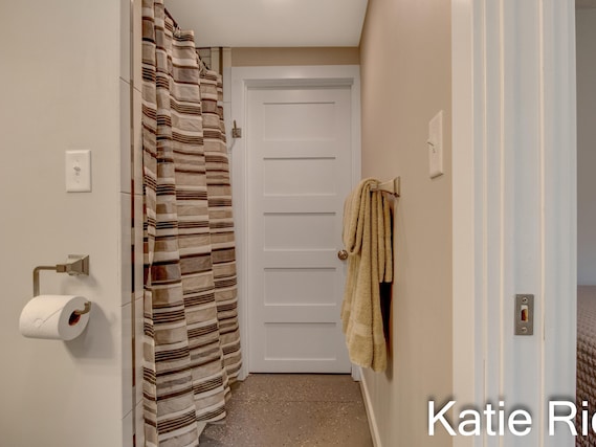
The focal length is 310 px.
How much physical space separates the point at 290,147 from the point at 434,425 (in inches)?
73.5

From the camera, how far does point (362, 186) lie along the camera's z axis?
114cm

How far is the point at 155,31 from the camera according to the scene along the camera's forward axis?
1.35m

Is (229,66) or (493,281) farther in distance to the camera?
(229,66)

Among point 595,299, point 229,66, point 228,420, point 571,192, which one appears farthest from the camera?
point 229,66

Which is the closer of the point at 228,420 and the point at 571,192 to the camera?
the point at 571,192

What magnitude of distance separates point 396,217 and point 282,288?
1.35m

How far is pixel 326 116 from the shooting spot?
2231 millimetres

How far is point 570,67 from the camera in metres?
0.49

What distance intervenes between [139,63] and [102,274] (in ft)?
2.22

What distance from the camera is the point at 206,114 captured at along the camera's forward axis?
1.88 metres

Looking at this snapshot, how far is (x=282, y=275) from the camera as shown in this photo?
2.23m

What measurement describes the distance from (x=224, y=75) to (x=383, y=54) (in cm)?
129

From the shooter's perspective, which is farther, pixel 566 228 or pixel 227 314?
pixel 227 314

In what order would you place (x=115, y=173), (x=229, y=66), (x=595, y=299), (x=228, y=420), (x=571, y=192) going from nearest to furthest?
1. (x=571, y=192)
2. (x=115, y=173)
3. (x=595, y=299)
4. (x=228, y=420)
5. (x=229, y=66)

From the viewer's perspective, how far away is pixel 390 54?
1.13 metres

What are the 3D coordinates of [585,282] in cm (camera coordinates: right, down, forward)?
(159, 32, 168)

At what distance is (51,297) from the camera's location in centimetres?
86

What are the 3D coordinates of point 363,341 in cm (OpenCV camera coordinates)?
(24, 43, 112)

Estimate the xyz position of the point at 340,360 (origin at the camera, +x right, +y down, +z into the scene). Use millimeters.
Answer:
(304, 967, 2189)

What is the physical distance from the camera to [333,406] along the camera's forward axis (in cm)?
183

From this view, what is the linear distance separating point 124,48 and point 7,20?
13.4 inches

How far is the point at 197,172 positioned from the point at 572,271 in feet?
4.87
